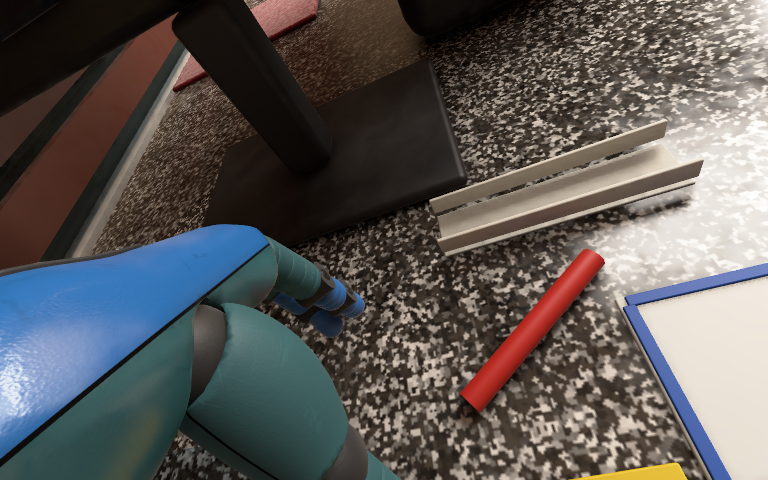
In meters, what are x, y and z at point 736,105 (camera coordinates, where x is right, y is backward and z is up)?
(0.293, -0.311, 0.112)

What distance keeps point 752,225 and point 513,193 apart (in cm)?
16.4

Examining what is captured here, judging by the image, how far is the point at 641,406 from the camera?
0.225m

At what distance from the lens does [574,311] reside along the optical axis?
0.889 ft

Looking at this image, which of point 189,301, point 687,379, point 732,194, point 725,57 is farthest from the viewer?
point 725,57

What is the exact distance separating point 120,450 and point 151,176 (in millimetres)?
794

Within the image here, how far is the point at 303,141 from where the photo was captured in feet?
1.442

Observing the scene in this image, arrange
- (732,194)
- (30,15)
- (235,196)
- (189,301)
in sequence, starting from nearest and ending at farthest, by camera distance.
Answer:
(189,301), (732,194), (30,15), (235,196)

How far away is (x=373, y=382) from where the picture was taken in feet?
0.991

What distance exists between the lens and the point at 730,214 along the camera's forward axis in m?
0.265

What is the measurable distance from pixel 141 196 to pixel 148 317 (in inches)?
29.35

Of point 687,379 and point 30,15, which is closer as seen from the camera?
point 687,379

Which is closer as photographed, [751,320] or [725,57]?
[751,320]

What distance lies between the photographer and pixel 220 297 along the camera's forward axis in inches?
3.52

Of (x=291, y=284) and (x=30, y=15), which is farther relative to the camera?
(x=30, y=15)

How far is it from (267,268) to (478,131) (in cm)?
36.0

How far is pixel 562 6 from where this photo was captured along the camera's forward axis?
490 mm

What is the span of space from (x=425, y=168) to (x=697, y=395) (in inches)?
11.05

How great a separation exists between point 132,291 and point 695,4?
561 mm

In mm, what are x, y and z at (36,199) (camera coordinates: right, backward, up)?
(-547, -589, 64)

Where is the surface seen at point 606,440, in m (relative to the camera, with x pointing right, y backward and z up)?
(0.132, -0.223, -0.119)

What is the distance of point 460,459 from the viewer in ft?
0.811

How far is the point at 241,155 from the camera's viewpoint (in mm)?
582
